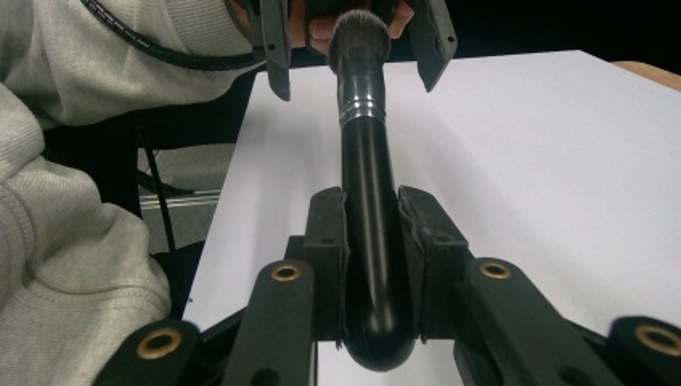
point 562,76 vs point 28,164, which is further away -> Point 562,76.
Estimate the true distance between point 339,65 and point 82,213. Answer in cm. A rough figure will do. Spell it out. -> Twenty-one centimetres.
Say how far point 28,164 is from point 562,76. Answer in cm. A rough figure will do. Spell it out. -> Fifty-five centimetres.
